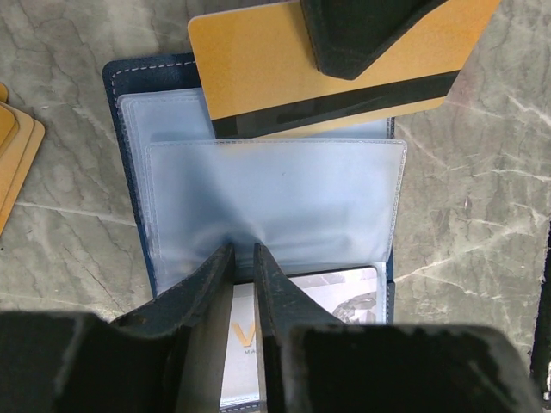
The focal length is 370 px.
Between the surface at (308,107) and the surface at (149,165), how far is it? Roughly 0.059 m.
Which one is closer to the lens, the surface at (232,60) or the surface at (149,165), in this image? The nearer one is the surface at (232,60).
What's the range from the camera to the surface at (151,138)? That's 0.128 m.
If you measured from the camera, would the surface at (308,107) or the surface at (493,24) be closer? The closer one is the surface at (308,107).
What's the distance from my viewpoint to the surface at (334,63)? Approximately 0.102 m.
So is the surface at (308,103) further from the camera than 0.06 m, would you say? Yes.
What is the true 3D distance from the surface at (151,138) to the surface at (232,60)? My estimate is 0.043 m.
